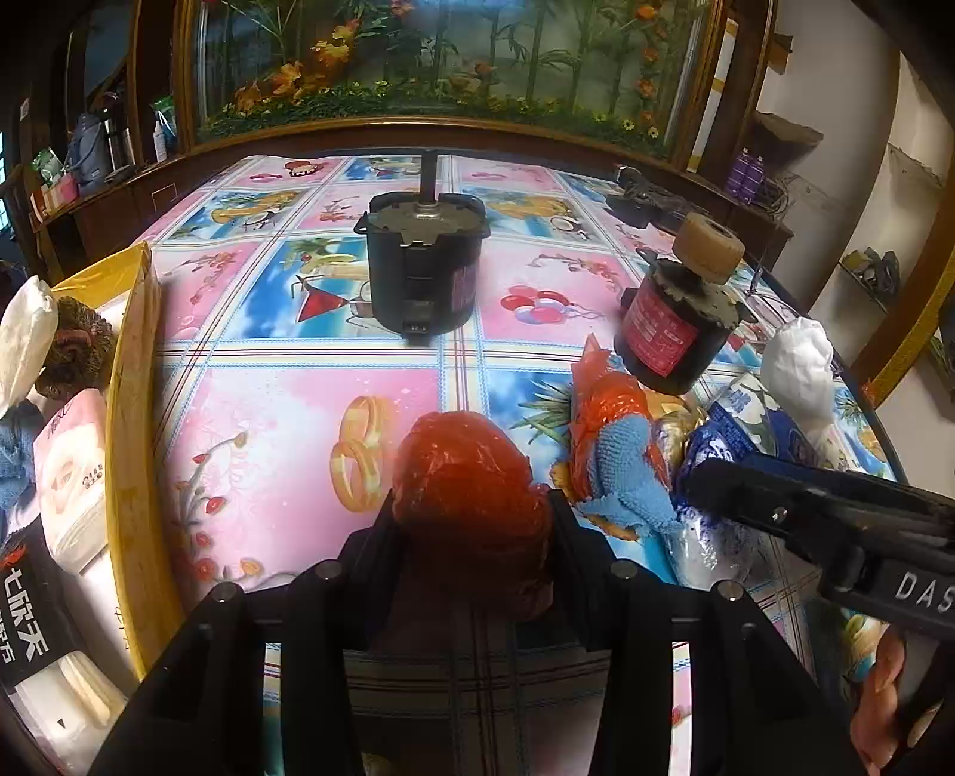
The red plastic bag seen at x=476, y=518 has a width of 0.044 m.
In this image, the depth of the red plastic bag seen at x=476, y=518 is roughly 0.095 m.
